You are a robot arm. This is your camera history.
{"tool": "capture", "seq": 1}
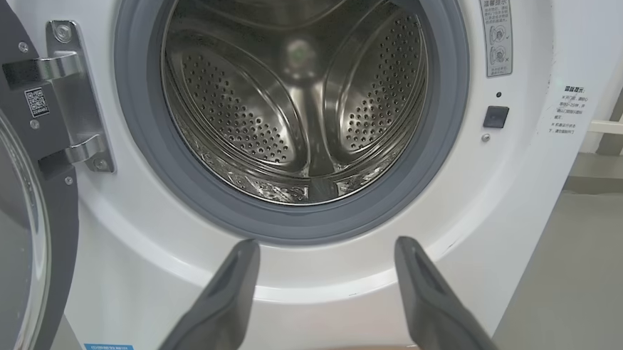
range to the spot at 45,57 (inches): 12.7
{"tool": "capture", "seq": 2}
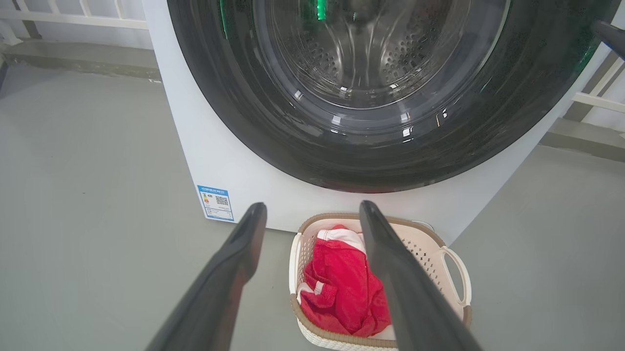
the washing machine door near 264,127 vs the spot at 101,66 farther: spot at 101,66
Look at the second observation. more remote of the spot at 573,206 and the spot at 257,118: spot at 573,206
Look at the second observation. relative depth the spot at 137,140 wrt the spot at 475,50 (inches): 22.4
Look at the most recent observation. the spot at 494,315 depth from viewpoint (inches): 20.0
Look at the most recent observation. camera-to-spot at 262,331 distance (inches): 17.8
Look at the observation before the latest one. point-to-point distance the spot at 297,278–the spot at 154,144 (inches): 9.4
